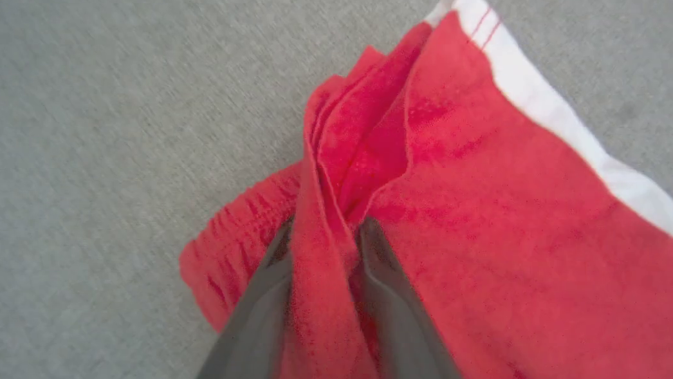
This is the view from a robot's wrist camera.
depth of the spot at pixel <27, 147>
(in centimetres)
12.2 cm
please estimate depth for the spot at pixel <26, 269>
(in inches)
4.6 in
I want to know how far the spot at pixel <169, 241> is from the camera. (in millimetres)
122 mm
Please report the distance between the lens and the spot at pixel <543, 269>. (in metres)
0.134 m
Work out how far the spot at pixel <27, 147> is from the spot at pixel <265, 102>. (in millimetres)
101 mm
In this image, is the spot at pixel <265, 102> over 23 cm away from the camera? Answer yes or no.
No
